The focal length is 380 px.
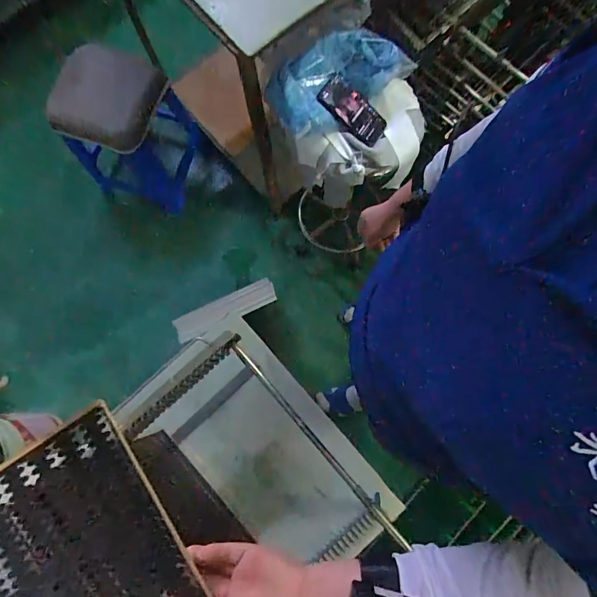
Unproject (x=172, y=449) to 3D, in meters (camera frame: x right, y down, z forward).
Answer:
(-0.283, 0.339, 0.860)

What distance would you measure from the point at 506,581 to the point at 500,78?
112.6 cm

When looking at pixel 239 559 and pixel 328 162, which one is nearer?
pixel 239 559

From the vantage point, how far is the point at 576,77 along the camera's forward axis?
43.8 centimetres

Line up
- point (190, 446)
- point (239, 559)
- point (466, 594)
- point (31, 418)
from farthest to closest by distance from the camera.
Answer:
point (31, 418), point (190, 446), point (239, 559), point (466, 594)

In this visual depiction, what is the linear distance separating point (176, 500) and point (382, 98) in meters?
0.972

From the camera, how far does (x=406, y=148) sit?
0.856 m

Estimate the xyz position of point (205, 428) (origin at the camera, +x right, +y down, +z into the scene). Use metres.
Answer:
(-0.219, 0.306, 0.901)

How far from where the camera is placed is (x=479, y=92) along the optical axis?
3.380 feet

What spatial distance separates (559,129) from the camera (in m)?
0.480

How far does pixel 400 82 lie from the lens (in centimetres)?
84.0

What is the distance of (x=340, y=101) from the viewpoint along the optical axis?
82.8 centimetres

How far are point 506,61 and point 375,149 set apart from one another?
480mm

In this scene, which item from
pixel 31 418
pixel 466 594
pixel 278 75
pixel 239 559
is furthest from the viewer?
pixel 31 418

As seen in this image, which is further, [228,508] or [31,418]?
[31,418]

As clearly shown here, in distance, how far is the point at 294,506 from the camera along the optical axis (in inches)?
33.92

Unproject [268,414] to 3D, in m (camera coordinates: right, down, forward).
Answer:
(-0.072, 0.285, 0.940)

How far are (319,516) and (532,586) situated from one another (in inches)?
23.75

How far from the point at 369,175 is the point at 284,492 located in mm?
747

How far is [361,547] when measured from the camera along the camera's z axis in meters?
0.826

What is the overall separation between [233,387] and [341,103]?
691mm

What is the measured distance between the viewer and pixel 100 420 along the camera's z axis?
1.420 ft

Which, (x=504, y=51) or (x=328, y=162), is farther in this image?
(x=504, y=51)
